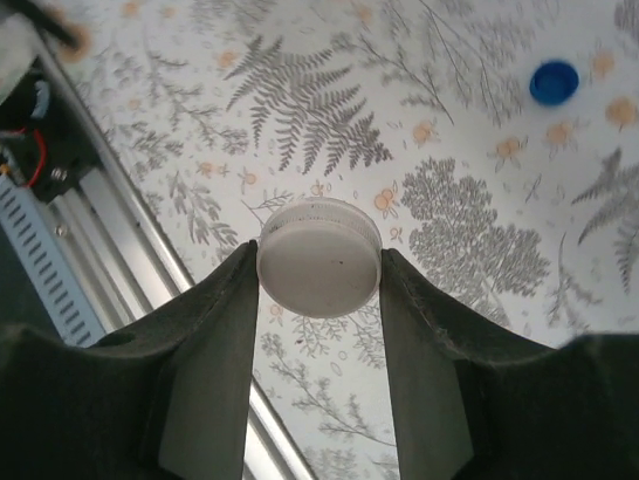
If someone wants to set a spoon beside the blue cap seen at [555, 82] on the same side as the gripper, which side, left or right, in the camera's view should they use? left
To make the white cap seen at [318, 271]'s bounding box enclose the blue cap seen at [555, 82] as well, do you extend it on the left or right side? right
